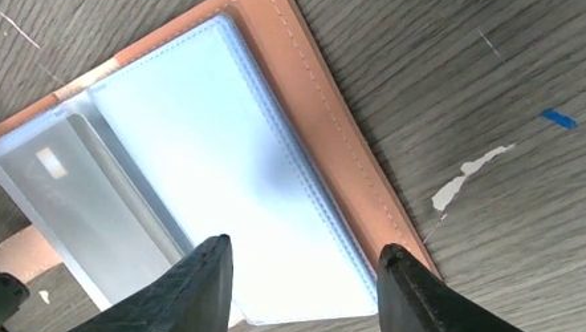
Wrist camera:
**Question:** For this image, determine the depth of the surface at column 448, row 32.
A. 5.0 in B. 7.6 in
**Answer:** A.

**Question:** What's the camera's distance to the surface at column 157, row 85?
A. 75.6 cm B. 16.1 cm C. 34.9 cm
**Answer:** B.

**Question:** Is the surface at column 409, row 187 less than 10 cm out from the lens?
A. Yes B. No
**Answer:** B.

